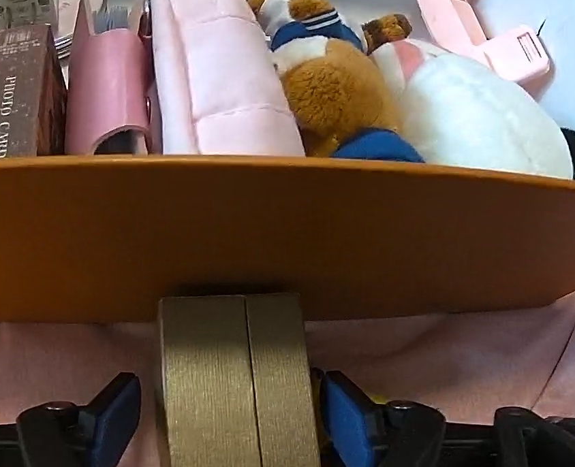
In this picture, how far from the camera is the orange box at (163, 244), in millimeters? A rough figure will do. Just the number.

120

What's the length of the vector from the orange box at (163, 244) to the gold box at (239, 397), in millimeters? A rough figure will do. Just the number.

50

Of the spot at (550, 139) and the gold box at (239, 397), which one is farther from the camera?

spot at (550, 139)

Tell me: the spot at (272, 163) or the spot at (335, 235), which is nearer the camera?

spot at (272, 163)

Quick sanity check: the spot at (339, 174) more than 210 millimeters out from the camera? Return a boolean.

false

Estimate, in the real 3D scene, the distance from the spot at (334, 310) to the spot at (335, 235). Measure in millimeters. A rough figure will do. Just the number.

72

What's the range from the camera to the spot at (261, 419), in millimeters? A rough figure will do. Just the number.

136

